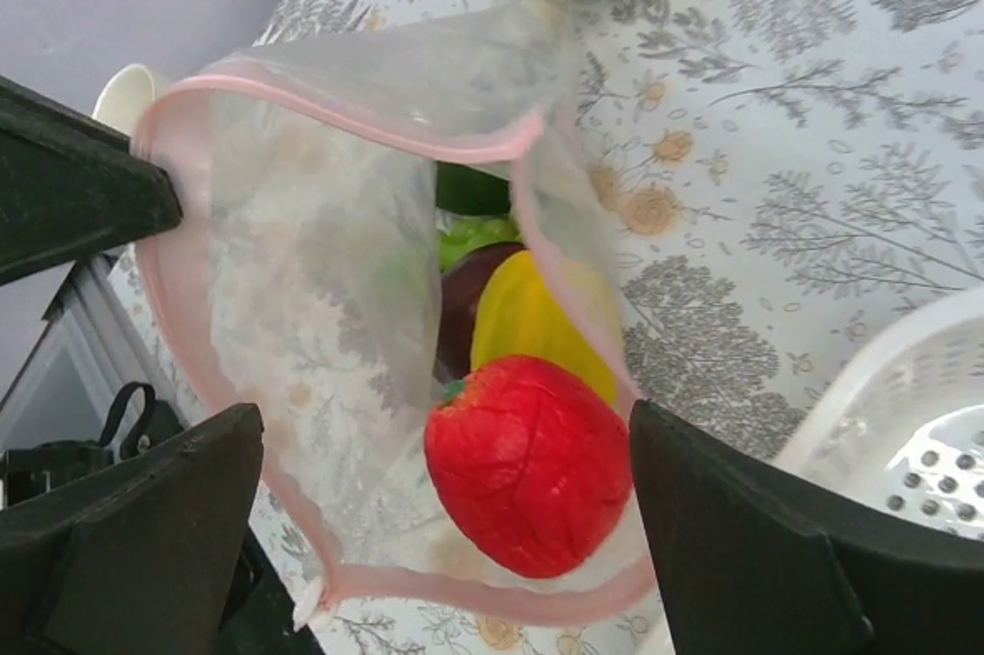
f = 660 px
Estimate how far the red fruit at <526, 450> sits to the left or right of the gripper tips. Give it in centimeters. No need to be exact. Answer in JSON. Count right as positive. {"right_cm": 2}
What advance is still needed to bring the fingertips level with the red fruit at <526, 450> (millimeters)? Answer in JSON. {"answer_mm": 12}
